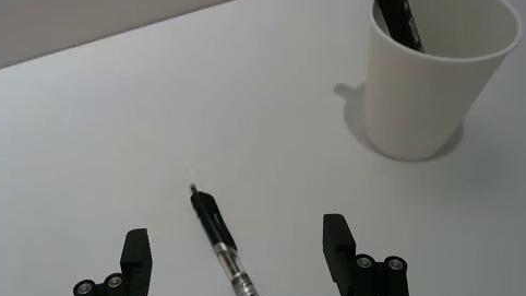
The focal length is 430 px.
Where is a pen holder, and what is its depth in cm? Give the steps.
Pixel: (419, 94)
Endpoints: (370, 25), (474, 98)
Size in the image = √((474 − 370)² + (98 − 25)²) = 127 px
True size ≈ 8.2 cm
Distance from the camera = focal length × true size ÷ size in the image = 430 × 8.2 ÷ 127 = 27.8 cm
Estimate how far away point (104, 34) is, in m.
0.47
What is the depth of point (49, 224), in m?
0.31
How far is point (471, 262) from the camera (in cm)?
26.9
